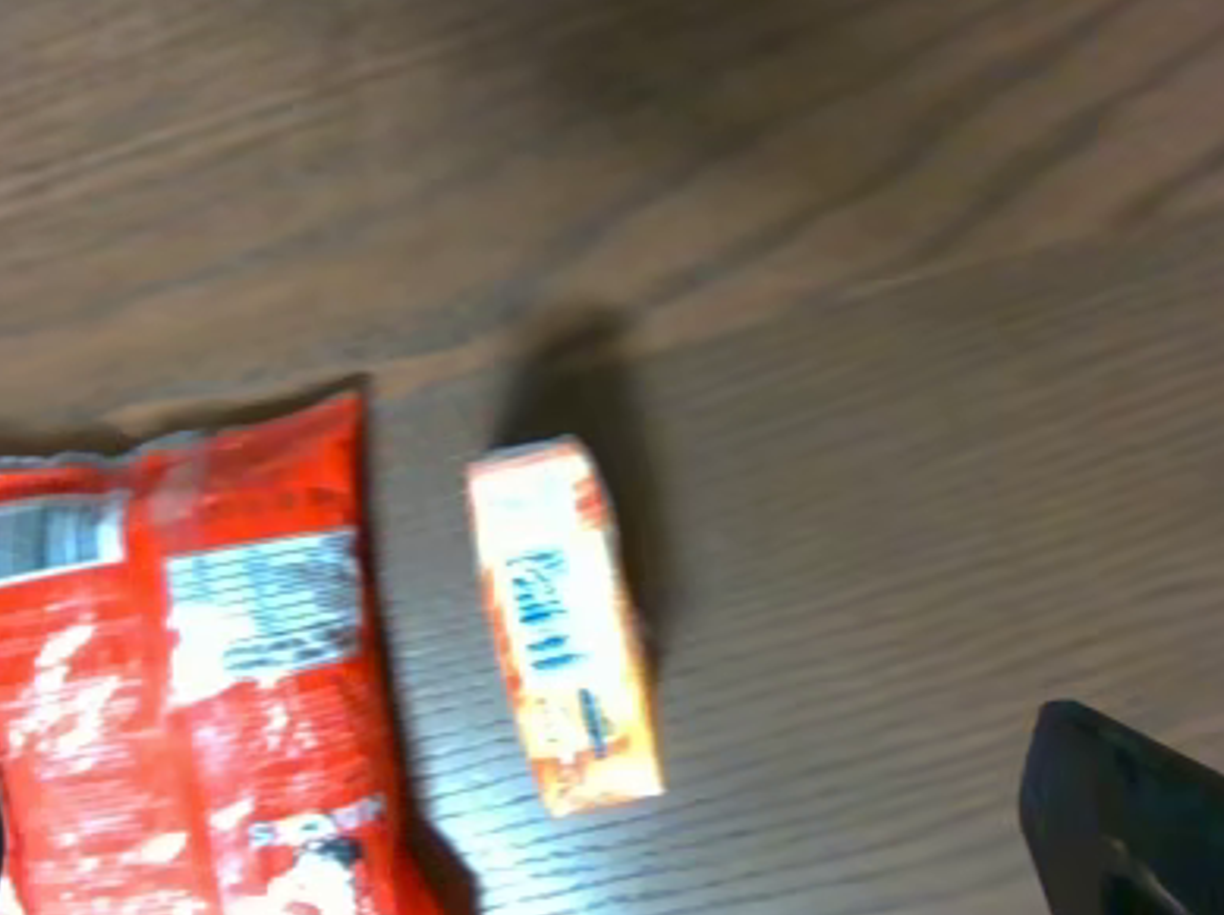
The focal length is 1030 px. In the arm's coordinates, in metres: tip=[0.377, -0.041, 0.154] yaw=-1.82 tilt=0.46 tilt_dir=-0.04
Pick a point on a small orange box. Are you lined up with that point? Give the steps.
Small orange box: at (552, 583)
Where the gripper would land: (543, 623)
Gap right in the image: about 0.001 m
Gap up in the image: about 0.008 m
Image right, in the arm's axes = (cos(yaw), sin(yaw)) = (cos(-1.82), sin(-1.82)) = (-0.247, -0.969)
Image up, in the arm's axes = (-sin(yaw), cos(yaw)) = (0.969, -0.247)
Move = gap right * image right + gap up * image up = 0.001 * (-0.247, -0.969) + 0.008 * (0.969, -0.247) = (0.008, -0.003) m
Goal = tip + move = (0.377, -0.041) + (0.008, -0.003) = (0.385, -0.044) m
Length of the move = sqrt(0.008^2 + (-0.003)^2) = 0.009 m
Lined up (within 0.02 m)? 0.009 < 0.02, so yes
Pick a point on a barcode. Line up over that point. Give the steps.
Barcode: at (42, 536)
Where the gripper would land: (543, 623)
Gap right in the image: about -0.121 m
Gap up in the image: about 0.014 m
Image right, in the arm's axes = (cos(yaw), sin(yaw)) = (cos(-1.82), sin(-1.82)) = (-0.247, -0.969)
Image up, in the arm's axes = (-sin(yaw), cos(yaw)) = (0.969, -0.247)
Move = gap right * image right + gap up * image up = -0.121 * (-0.247, -0.969) + 0.014 * (0.969, -0.247) = (0.043, 0.114) m
Goal = tip + move = (0.377, -0.041) + (0.043, 0.114) = (0.420, 0.073) m
Length of the move = sqrt(0.043^2 + 0.114^2) = 0.122 m
Lined up before moving (within 0.02 m)? 0.122 >= 0.02, so no
